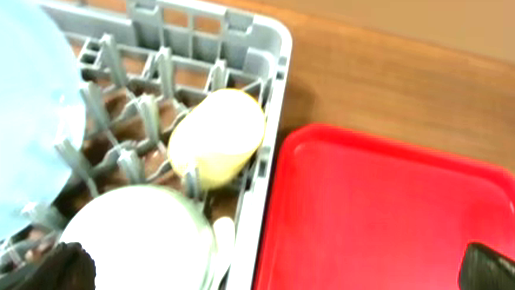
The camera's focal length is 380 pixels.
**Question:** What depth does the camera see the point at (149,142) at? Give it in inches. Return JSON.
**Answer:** {"result_in": 15}

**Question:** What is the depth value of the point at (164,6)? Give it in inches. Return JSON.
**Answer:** {"result_in": 15}

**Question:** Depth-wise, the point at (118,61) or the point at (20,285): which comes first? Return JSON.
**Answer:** {"result": "point at (20,285)"}

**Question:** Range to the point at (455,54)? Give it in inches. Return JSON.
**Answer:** {"result_in": 20}

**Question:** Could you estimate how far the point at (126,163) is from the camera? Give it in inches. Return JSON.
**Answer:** {"result_in": 12}

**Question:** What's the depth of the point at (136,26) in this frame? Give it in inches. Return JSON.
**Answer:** {"result_in": 16}

